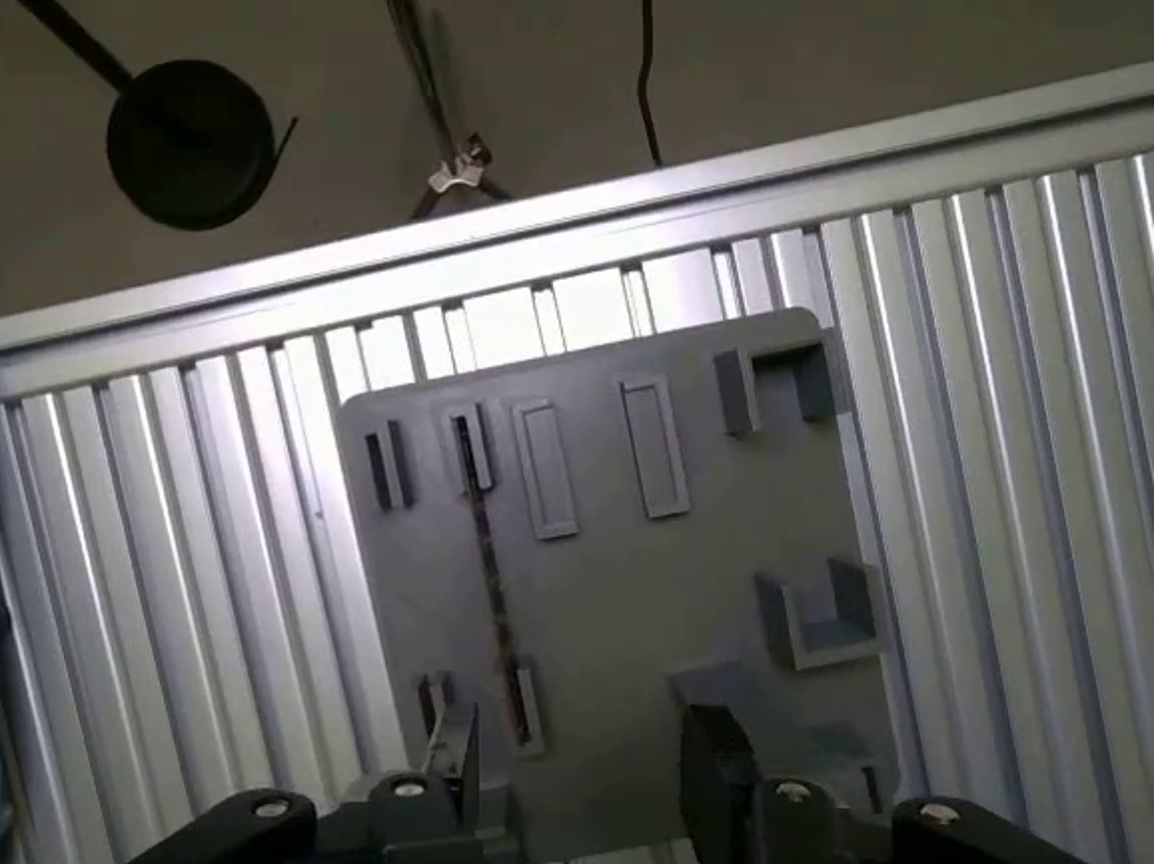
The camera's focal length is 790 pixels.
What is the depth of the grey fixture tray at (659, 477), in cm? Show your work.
True size ≈ 21.3 cm
Edges: (581, 353), (672, 835)
Size in the image = √((672 - 581)² + (835 - 353)²) = 491 px
Depth = focal length · true size / size in the image = 790 · 21.3 / 491 = 34.3 cm
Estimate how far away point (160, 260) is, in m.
1.151
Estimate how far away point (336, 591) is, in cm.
34.8
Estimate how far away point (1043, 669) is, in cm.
34.2
